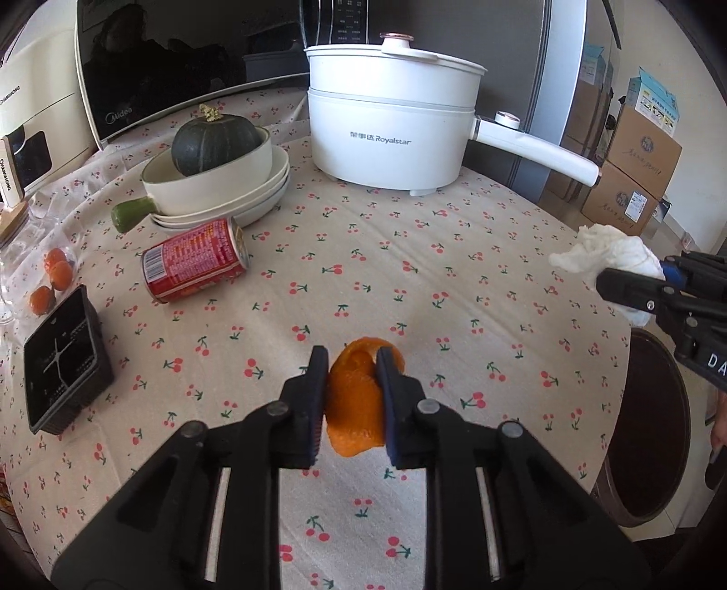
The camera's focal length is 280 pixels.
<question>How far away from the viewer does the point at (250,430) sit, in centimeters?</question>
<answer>approximately 6.6 centimeters</answer>
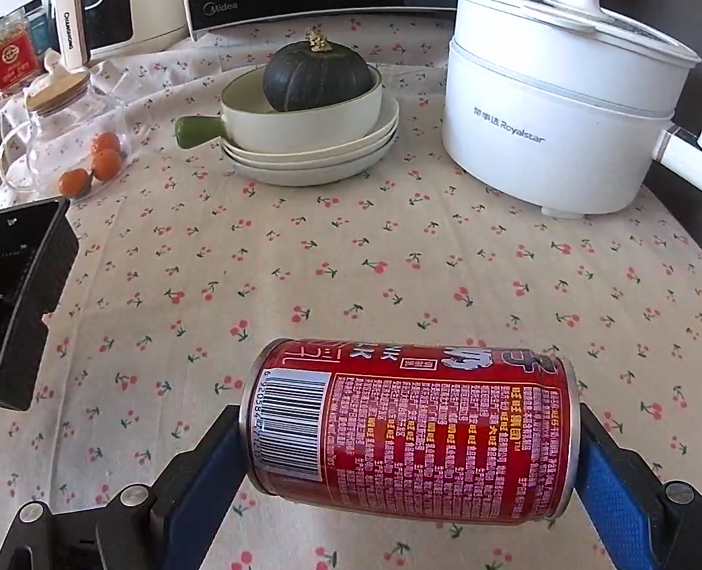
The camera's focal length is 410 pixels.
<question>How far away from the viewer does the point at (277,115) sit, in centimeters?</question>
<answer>approximately 30.3 centimeters</answer>
